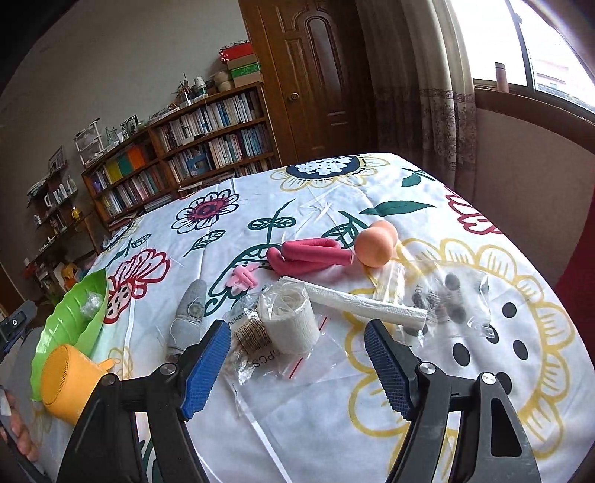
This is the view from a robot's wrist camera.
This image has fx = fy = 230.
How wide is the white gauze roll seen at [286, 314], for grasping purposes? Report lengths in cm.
3.3
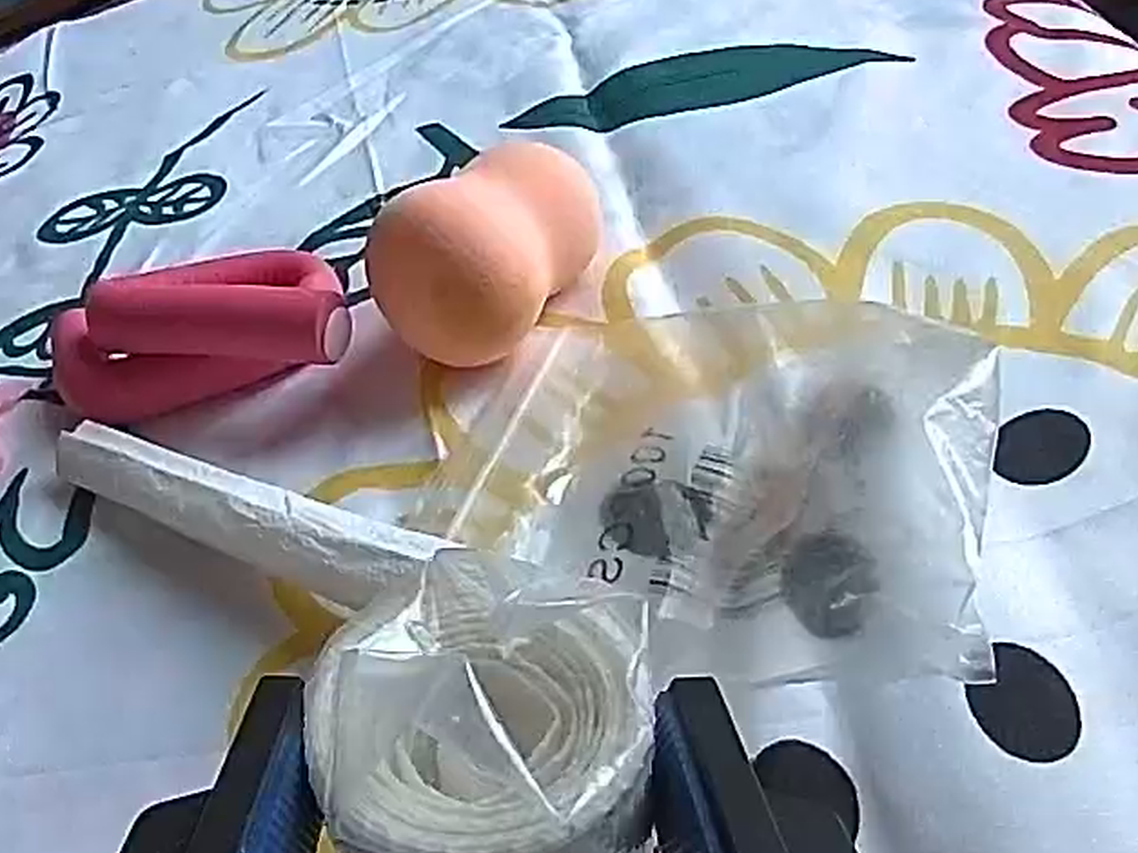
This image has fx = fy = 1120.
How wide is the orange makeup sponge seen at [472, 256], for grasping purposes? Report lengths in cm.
3.4
